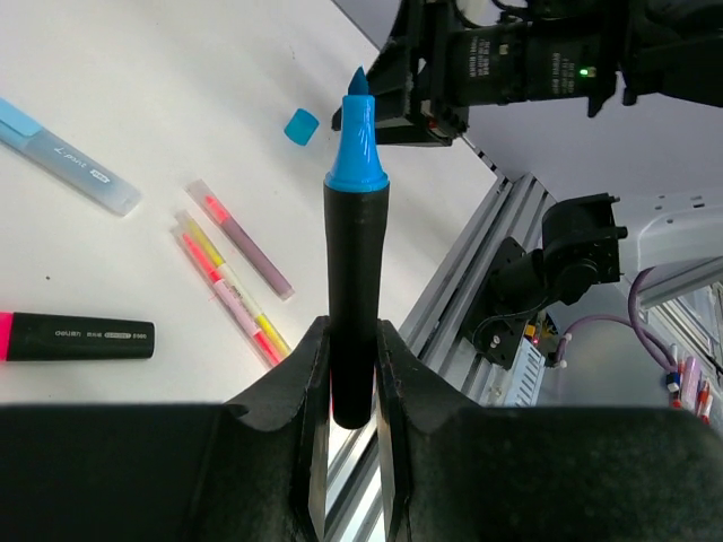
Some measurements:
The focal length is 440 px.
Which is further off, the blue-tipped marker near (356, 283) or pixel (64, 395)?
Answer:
pixel (64, 395)
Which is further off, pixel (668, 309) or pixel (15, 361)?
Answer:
pixel (668, 309)
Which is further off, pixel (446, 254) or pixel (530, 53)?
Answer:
pixel (446, 254)
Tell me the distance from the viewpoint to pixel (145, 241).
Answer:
32 cm
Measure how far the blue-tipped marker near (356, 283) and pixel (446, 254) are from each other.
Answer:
41 cm
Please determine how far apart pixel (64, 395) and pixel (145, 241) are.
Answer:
12 cm
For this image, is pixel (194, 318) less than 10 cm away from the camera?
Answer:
no
